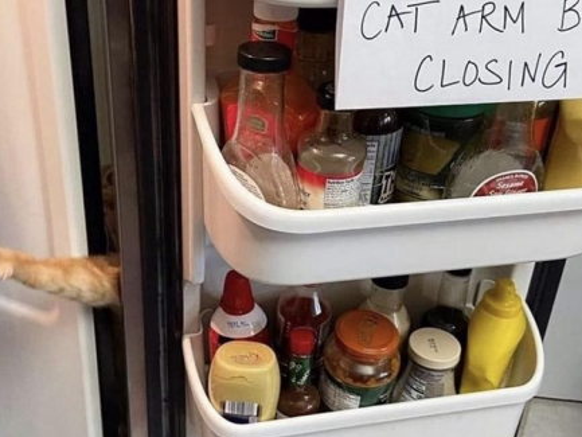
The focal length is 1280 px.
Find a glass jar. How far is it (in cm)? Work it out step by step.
Location: (359, 362)
Opposite edges: (344, 409), (375, 312)
Apparent size = sqrt((375 - 344)**2 + (409 - 312)**2) = 102 px
True size ~ 9.5 cm
Distance = focal length * true size / apparent size = 1280 * 9.5 / 102 = 119.2 cm
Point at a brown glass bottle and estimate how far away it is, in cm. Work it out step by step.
Location: (379, 152)
Opposite edges: (378, 203), (379, 109)
Apparent size = sqrt((379 - 378)**2 + (203 - 109)**2) = 94 px
True size ~ 7.7 cm
Distance = focal length * true size / apparent size = 1280 * 7.7 / 94 = 104.9 cm
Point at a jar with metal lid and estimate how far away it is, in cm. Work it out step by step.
Location: (433, 148)
Opposite edges: (397, 201), (465, 105)
Apparent size = sqrt((465 - 397)**2 + (201 - 105)**2) = 118 px
True size ~ 9.8 cm
Distance = focal length * true size / apparent size = 1280 * 9.8 / 118 = 106.3 cm
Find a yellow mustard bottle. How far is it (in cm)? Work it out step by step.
Location: (493, 338)
Opposite edges: (476, 391), (511, 280)
Apparent size = sqrt((511 - 476)**2 + (391 - 280)**2) = 116 px
True size ~ 11.1 cm
Distance = focal length * true size / apparent size = 1280 * 11.1 / 116 = 122.5 cm
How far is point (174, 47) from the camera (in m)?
1.065
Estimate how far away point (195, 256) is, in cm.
115.3
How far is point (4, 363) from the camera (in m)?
1.322
